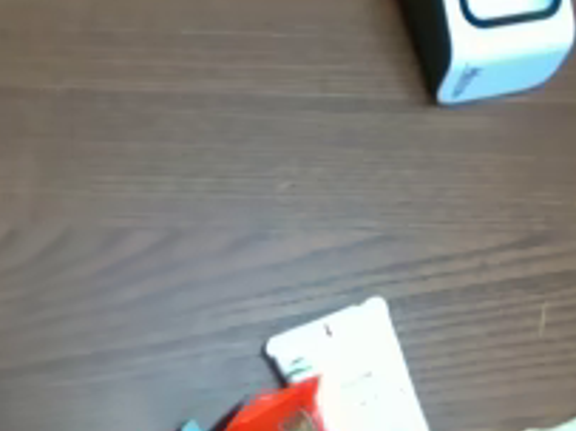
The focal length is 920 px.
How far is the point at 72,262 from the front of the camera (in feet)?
1.752

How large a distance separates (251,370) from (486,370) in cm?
14.6

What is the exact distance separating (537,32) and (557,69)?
8.0 centimetres

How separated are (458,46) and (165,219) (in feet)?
0.680

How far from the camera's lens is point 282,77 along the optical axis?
1.966 feet

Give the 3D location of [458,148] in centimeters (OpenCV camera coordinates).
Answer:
(11.2, -4.5, 61.1)

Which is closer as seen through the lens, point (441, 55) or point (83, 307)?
point (83, 307)

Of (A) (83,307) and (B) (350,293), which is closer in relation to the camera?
(A) (83,307)

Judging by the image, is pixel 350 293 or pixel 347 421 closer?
pixel 347 421

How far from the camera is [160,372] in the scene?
0.526 m

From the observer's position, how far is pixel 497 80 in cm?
60.0

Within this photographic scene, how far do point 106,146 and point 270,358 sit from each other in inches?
6.38

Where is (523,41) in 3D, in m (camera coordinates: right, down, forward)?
(0.147, -0.109, 0.573)

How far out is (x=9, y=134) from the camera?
55.0 centimetres

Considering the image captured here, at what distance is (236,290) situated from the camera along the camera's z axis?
1.804ft

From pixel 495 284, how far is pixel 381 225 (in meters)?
0.081

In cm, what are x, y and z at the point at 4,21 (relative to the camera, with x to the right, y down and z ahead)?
(-17.9, -12.2, 57.1)

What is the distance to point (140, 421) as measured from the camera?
515mm

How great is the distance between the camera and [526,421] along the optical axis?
56.3cm

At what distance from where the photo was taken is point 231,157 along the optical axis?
57.5cm

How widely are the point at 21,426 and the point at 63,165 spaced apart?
15.2cm
